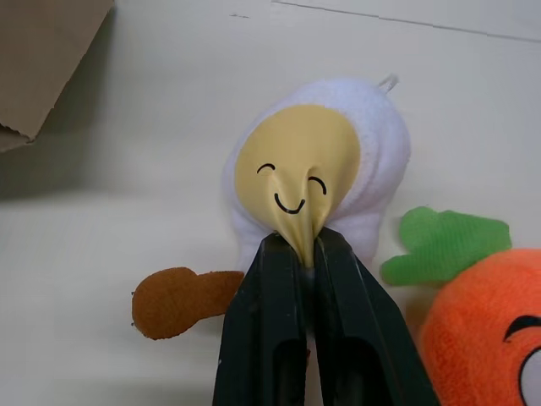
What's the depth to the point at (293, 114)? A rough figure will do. ~99 mm
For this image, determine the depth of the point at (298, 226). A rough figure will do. ~81 mm
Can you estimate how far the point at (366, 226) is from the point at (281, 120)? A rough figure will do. ~41 mm
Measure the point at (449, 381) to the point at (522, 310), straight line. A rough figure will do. ~29 mm
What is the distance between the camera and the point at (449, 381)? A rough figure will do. ~96 mm
